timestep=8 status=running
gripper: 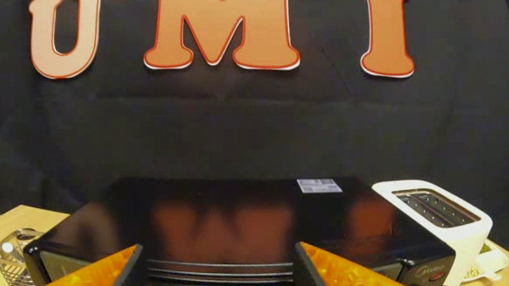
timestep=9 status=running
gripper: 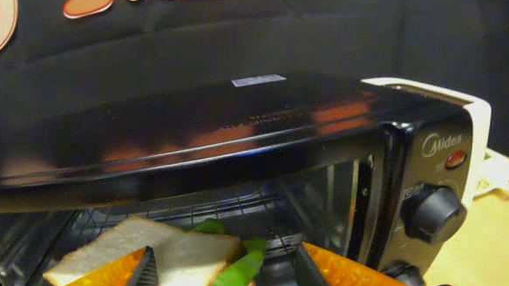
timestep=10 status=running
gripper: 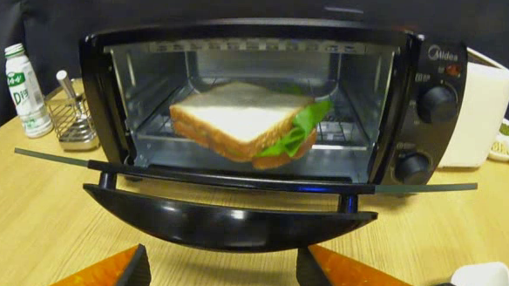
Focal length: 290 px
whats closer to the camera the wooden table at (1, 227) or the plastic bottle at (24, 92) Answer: the wooden table
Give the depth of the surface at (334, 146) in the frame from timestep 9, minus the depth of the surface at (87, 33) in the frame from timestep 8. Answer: -441 mm
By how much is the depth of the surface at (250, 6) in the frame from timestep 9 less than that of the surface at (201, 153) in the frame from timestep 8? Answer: 106 mm
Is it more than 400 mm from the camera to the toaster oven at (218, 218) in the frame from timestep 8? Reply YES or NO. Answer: NO
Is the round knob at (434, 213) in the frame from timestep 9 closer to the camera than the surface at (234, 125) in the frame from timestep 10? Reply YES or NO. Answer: YES
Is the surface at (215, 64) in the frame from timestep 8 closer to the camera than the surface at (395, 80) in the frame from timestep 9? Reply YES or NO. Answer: NO
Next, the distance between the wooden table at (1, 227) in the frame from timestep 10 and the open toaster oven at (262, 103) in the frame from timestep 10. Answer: around 333 mm
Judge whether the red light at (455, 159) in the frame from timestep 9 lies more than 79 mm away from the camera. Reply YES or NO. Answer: YES
